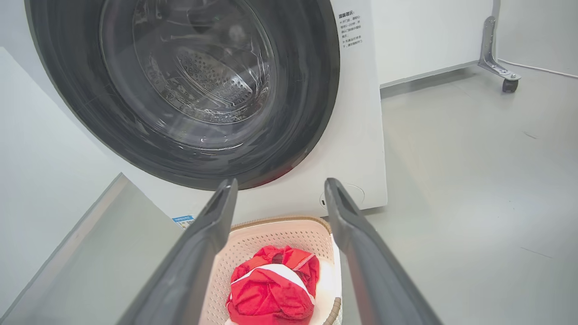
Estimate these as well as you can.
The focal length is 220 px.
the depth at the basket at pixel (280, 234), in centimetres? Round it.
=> 53
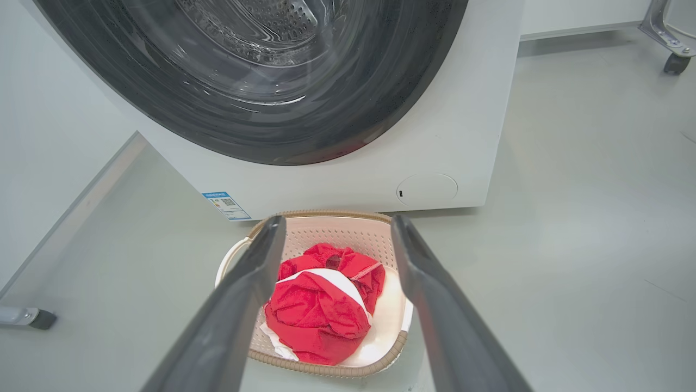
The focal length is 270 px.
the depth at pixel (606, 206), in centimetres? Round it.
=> 49
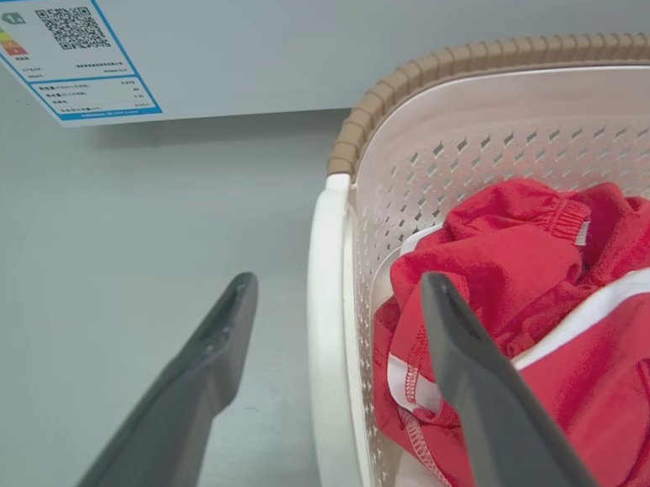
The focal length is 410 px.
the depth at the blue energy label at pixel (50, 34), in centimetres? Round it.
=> 25
